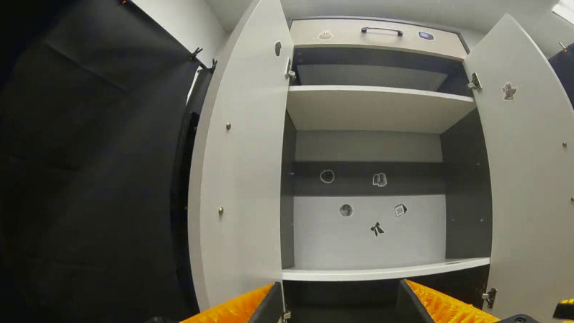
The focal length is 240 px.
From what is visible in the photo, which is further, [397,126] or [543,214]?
[397,126]

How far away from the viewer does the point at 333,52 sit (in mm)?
562

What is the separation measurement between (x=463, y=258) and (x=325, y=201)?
0.439 m

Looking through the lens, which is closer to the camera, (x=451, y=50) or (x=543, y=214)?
(x=543, y=214)

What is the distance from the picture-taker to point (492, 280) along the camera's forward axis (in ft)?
0.857

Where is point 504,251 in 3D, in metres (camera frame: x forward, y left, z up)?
(0.254, -0.400, -0.189)

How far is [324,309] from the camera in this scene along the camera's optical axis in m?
0.511

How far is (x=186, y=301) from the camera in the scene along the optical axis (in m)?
0.747

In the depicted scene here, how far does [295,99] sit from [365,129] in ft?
0.856

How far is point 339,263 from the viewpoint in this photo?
60.5 centimetres

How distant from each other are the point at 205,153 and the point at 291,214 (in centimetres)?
48.0

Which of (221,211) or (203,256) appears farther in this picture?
(221,211)

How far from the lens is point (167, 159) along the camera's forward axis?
0.883 meters

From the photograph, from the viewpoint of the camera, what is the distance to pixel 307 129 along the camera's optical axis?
2.368ft

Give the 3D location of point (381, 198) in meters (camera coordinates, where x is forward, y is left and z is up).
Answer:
(0.622, -0.274, -0.123)

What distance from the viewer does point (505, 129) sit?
0.300 metres

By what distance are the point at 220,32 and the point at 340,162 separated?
1.940m
